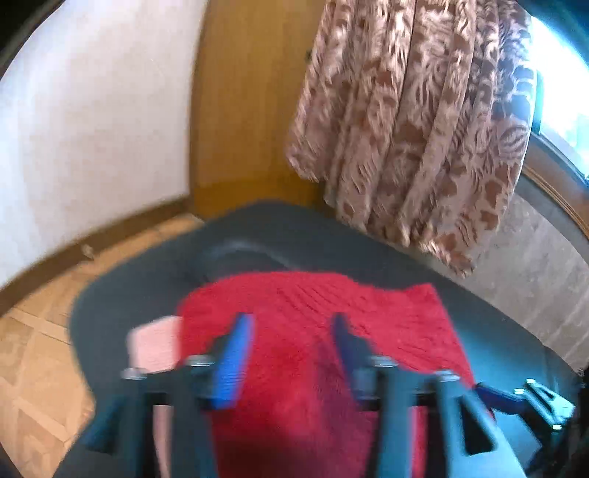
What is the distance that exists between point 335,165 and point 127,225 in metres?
1.073

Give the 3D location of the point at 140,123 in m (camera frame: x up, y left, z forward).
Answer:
(0.637, 0.728, 0.767)

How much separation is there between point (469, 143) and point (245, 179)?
78.2cm

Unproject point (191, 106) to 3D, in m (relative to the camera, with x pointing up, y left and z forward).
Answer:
(0.793, 0.534, 0.922)

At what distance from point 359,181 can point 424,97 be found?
9.93 inches

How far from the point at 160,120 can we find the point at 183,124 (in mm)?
142

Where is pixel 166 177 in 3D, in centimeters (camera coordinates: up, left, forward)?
(42.4, 67.7, 103.4)

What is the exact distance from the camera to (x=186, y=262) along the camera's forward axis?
28.8 cm

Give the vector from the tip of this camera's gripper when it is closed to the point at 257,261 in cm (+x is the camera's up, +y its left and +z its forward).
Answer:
(2.5, 4.7, 18.1)

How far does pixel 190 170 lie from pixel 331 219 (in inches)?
40.30

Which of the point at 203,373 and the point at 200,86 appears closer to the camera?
the point at 203,373

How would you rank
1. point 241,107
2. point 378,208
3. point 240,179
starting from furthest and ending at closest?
point 240,179 > point 241,107 > point 378,208

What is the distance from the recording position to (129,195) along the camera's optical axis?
90.5 centimetres

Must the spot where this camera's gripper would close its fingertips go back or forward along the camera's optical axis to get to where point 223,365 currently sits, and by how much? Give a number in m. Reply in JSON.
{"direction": "back", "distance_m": 0.055}

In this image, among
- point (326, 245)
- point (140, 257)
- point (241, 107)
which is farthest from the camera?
point (241, 107)

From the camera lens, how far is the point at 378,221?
1.670ft

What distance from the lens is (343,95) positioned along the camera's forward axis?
0.395m

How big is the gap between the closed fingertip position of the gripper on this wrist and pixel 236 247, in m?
0.220

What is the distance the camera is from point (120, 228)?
91.9cm

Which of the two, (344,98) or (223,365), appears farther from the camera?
(344,98)

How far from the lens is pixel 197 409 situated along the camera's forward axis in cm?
5.0

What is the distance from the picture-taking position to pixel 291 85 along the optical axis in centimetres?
56.1

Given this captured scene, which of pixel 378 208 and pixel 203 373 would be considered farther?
pixel 378 208

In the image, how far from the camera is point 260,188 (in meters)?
0.821

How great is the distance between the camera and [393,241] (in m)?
0.482

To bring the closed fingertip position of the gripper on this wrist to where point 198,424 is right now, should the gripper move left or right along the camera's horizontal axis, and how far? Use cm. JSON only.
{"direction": "left", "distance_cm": 2.5}

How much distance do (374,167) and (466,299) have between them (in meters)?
0.336
